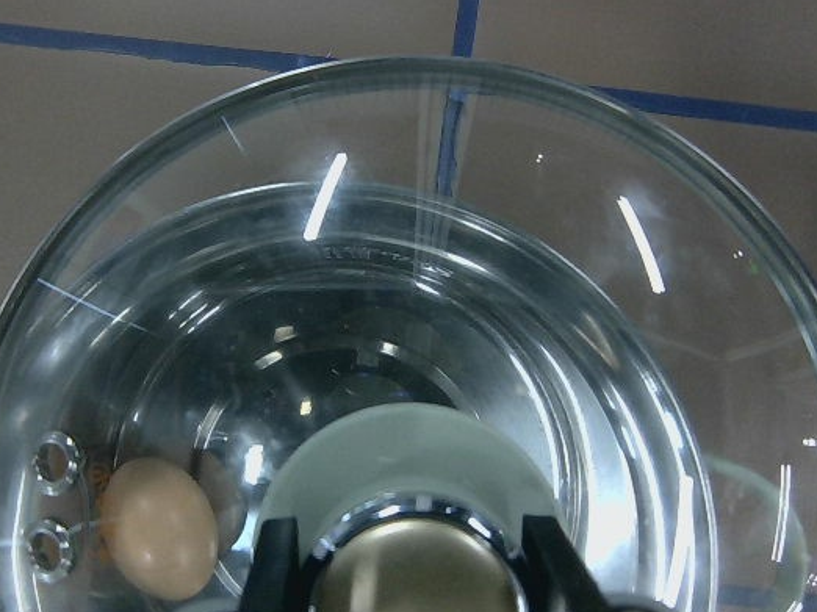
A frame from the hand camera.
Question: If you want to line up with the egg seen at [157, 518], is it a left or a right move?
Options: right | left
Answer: left

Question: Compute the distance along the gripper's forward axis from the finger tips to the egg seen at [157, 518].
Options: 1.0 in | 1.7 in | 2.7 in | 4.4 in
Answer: 2.7 in

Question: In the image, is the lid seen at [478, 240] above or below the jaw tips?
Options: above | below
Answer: above

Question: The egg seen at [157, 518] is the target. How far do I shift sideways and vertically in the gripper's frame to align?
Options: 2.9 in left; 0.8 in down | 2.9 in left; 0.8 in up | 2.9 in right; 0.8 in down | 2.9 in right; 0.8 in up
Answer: 2.9 in left; 0.8 in down

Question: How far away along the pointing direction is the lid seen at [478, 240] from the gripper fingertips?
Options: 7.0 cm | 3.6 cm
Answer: 7.0 cm

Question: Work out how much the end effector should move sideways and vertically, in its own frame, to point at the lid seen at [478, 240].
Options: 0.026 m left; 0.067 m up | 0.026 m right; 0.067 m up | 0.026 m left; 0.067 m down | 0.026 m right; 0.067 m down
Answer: 0.026 m right; 0.067 m up

